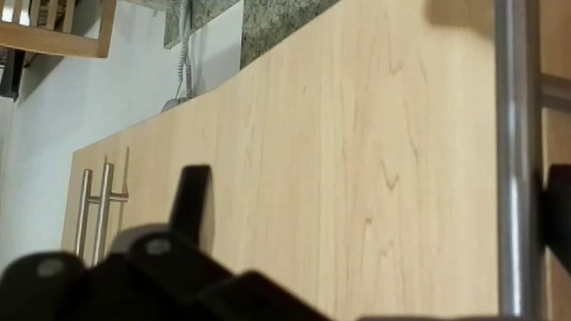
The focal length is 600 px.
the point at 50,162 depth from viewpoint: 281.3 centimetres
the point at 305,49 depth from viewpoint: 41.6 centimetres
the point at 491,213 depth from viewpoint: 26.6 centimetres
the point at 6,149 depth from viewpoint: 408.5 centimetres
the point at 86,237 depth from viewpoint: 78.5 centimetres
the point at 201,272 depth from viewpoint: 10.6 centimetres
